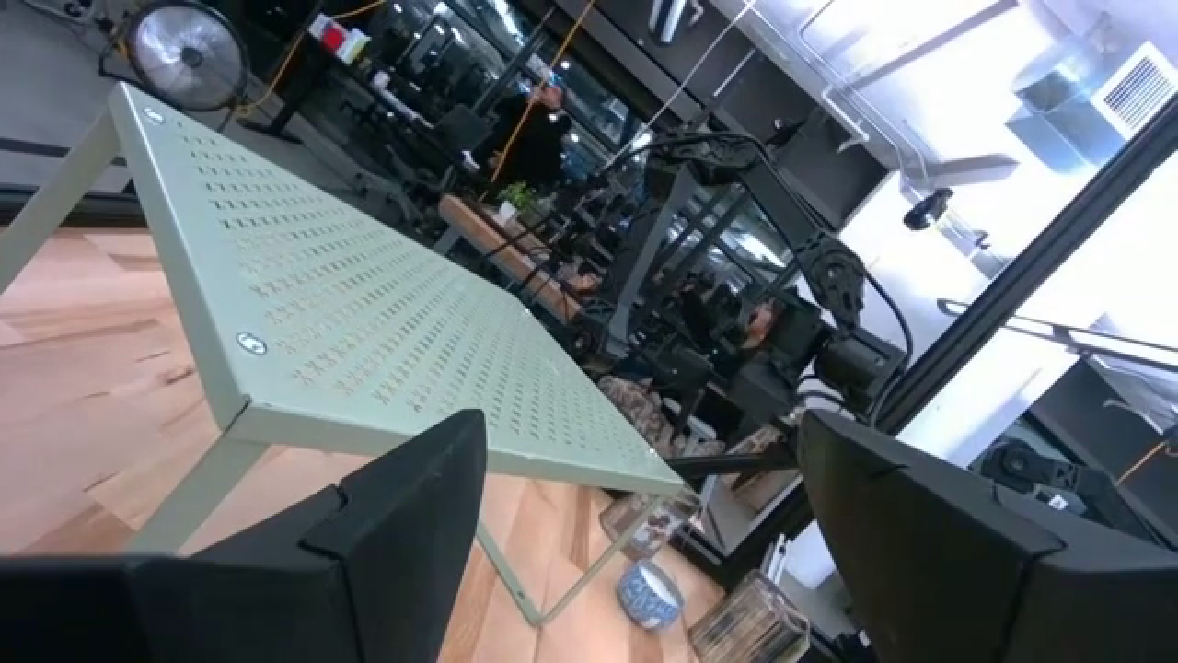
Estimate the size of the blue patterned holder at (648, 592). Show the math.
Real size ~ 6.7 cm
Edge pixels: (625, 573), (673, 621)
Size in the image = sqrt((673 - 625)**2 + (621 - 573)**2) = 68 px
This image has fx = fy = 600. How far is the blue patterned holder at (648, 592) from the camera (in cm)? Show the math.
Distance = focal length * real size / size in the image = 600 * 6.7 / 68 = 59.1 cm
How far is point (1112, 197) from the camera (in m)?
0.668
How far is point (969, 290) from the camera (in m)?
3.875
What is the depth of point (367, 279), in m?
0.333
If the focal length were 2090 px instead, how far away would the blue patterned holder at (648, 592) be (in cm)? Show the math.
Distance = focal length * real size / size in the image = 2090 * 6.7 / 68 = 205.9 cm
